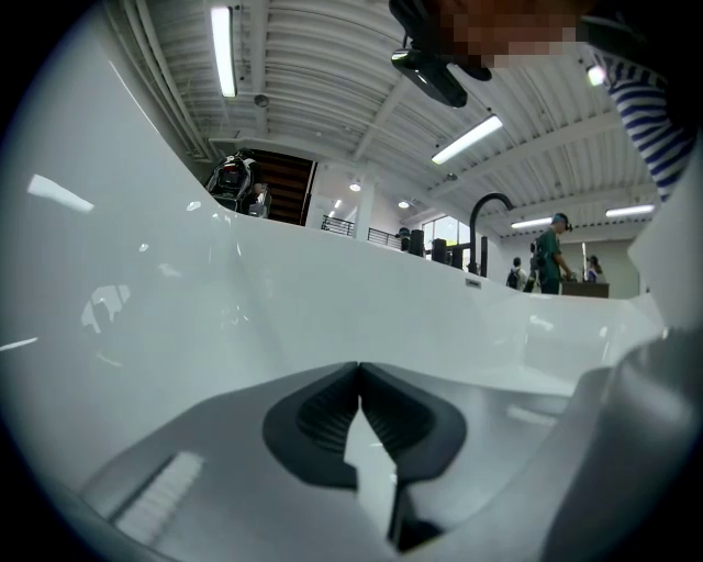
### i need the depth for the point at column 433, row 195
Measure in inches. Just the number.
131.2

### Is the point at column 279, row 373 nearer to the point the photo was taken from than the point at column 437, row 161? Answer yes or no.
Yes

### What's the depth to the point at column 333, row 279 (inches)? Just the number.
13.0

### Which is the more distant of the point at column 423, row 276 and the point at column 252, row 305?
point at column 423, row 276

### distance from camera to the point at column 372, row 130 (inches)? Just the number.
77.6

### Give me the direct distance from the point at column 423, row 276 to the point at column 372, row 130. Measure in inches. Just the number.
107.2

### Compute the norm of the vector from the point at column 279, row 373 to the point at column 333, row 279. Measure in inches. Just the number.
8.2

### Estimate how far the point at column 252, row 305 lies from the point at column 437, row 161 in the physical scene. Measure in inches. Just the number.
122.9

